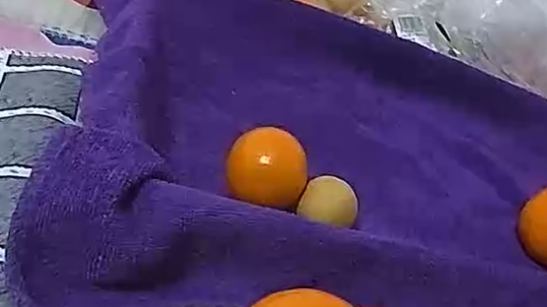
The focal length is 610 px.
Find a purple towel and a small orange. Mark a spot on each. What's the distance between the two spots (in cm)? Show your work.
Purple towel: pixel (124, 221), depth ≈ 15.6 cm
Small orange: pixel (267, 163), depth ≈ 21.7 cm
Offset across the image ≈ 4.0 cm
Depth offset = 21.7 - 15.6 = 6.1 cm
Distance = √(offset across the image² + depth offset²) = √(4.0² + 6.1²) = 7.3 cm
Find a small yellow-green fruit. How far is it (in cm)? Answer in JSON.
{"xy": [327, 199], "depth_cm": 22.4}
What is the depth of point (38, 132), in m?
0.206
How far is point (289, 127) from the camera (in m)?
0.291
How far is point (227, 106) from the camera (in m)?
0.280
